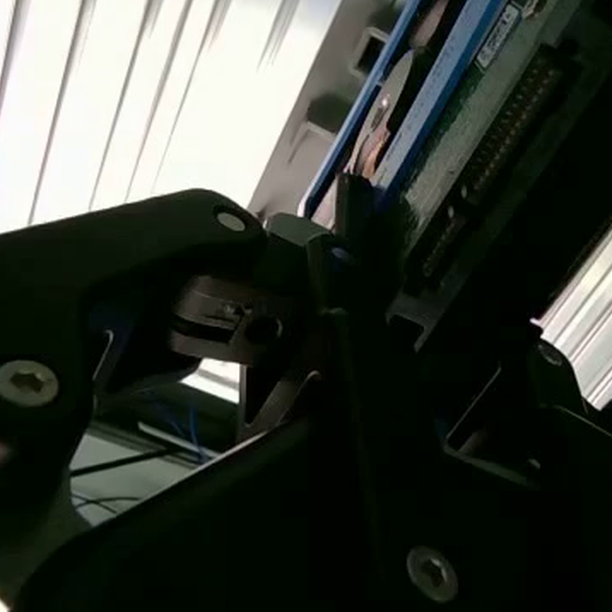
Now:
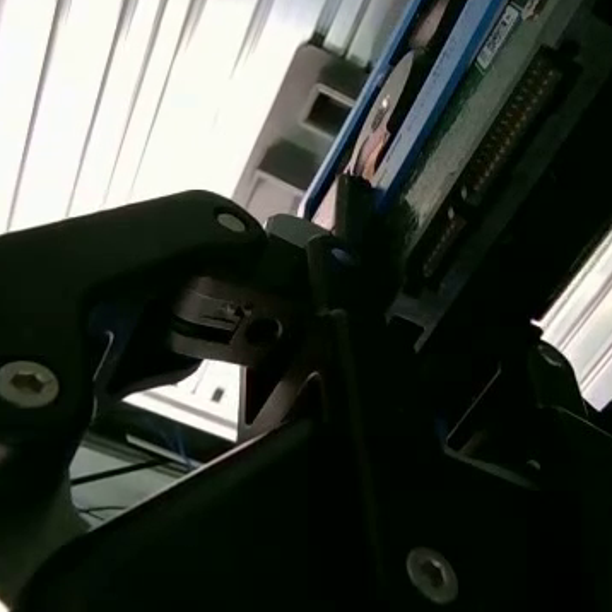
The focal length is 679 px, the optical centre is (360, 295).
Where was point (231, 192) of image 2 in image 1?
[268, 154]
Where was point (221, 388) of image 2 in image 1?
hidden
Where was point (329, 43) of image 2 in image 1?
out of view
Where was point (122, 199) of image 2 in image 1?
[157, 157]
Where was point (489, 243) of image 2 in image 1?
moved
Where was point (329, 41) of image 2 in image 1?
out of view
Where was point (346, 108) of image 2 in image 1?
hidden
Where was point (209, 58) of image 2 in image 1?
[252, 6]
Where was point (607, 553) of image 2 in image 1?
on the gripper
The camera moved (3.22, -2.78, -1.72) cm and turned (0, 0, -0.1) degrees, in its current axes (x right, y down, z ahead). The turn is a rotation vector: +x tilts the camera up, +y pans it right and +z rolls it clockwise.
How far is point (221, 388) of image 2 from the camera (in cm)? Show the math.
In image 1: hidden, so can't triangulate
Depth by eye ~ 59.3 cm
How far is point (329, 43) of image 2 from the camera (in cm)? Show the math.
In image 1: out of view, so can't triangulate
Depth by eye ~ 44.2 cm
